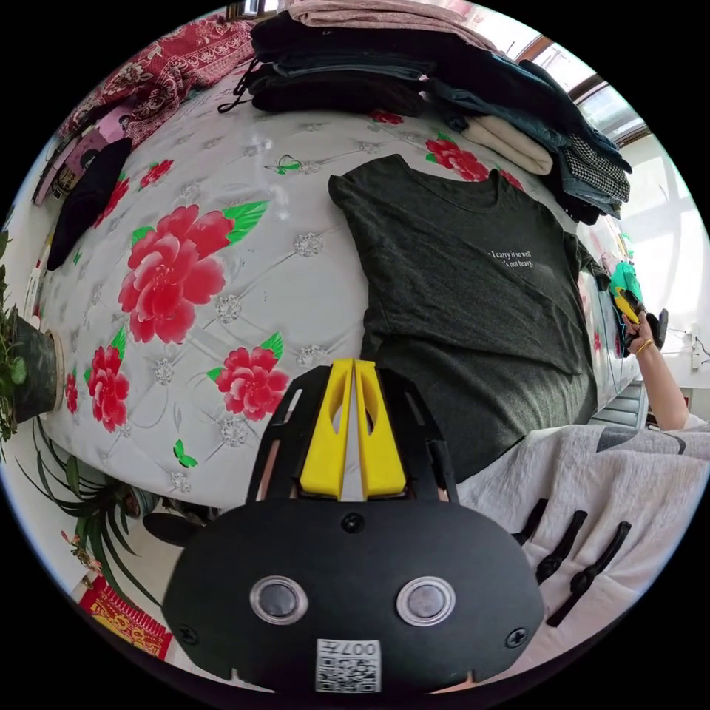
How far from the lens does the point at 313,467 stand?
0.213 feet

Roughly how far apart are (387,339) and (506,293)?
8.59 inches

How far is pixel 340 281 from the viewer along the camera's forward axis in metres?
0.236

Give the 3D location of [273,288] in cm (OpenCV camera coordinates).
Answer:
(-9.8, -8.5, 22.3)

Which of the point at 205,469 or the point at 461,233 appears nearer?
the point at 205,469

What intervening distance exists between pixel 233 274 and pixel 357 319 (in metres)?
0.163

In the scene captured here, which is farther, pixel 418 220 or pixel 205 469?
pixel 418 220

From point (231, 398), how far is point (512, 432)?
0.393 metres

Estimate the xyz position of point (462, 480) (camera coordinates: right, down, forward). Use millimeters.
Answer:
(151, 171, 246)

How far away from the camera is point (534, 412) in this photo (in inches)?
10.58

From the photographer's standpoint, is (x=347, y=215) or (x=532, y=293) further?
(x=532, y=293)

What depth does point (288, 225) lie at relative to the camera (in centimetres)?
22.6

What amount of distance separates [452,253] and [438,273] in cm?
4.4

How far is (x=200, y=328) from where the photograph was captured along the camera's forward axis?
0.207 m

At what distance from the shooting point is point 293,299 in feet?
0.744

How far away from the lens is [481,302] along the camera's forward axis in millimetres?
258

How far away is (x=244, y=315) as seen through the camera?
0.217 metres

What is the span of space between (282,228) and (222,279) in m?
0.099

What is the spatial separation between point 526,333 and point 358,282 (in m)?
0.285

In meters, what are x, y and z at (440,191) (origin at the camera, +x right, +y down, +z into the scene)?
(0.137, -0.278, 0.260)

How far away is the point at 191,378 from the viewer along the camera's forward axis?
0.669ft
